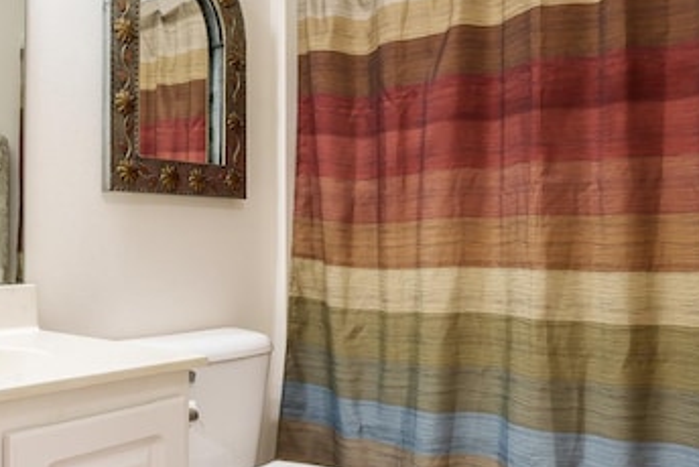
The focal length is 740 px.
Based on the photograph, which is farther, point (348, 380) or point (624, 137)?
point (348, 380)

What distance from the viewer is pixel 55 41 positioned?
1.65m

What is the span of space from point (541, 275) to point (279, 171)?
82cm

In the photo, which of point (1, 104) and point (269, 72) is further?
point (269, 72)

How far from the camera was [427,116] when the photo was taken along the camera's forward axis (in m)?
1.97

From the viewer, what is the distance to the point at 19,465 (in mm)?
1025

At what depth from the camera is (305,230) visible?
7.04 feet

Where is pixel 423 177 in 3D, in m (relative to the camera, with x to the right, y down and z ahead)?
(0.19, -0.14, 1.98)

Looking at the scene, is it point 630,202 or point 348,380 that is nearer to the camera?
point 630,202

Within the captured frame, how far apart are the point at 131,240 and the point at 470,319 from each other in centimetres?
88

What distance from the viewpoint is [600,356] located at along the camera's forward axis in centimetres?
174

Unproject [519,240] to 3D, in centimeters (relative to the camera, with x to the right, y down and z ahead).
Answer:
(40, 2, 184)

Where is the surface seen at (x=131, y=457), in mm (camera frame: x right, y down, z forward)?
(-362, 372, 1190)

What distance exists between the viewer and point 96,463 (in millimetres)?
1138

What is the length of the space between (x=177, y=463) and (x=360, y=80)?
1.23 metres

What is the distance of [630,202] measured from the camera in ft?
5.60

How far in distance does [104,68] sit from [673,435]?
152 cm

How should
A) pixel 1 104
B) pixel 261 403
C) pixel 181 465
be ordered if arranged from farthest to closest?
pixel 261 403 > pixel 1 104 > pixel 181 465

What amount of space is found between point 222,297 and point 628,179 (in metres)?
1.06

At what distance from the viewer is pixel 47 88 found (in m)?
1.64

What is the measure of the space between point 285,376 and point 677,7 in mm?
1354

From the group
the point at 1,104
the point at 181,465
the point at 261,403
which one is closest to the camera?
the point at 181,465

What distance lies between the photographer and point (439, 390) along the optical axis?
1931 millimetres
